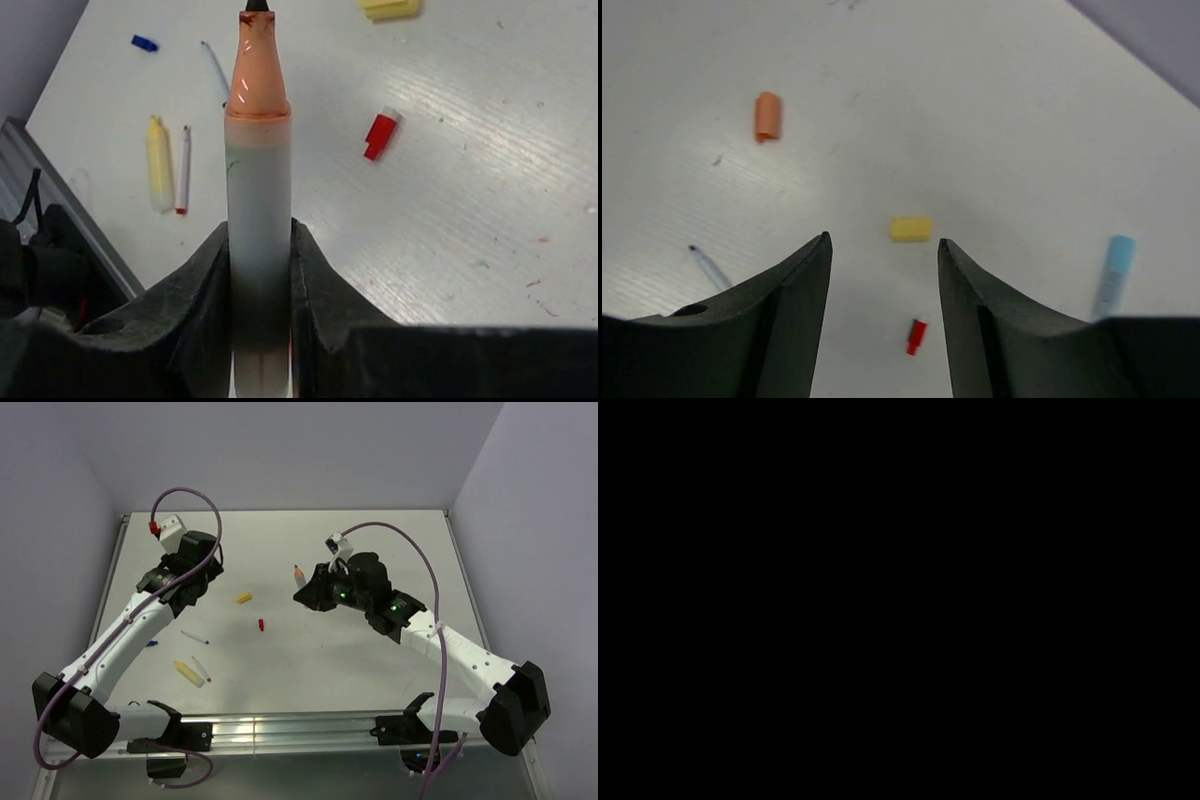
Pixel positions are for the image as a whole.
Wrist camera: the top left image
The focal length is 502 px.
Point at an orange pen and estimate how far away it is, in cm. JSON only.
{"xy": [257, 161], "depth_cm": 10.5}
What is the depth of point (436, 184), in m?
0.349
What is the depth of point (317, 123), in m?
0.414
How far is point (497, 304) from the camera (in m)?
0.312
